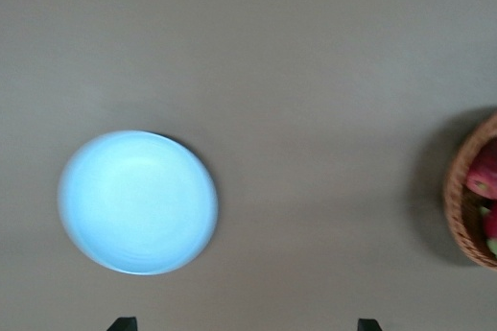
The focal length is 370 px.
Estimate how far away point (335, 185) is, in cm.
54.7
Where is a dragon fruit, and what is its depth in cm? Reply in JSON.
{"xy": [496, 172], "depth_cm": 46.4}
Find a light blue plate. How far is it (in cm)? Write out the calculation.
Position in the image: (138, 207)
Edge pixels: (59, 202), (217, 202)
Span in the image = 217 - 59 = 158 px
Actual span ≈ 20.9 cm
Depth = focal length * actual span / span in the image = 370 * 20.9 / 158 = 48.9 cm
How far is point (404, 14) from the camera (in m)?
0.505
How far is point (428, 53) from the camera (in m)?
0.519
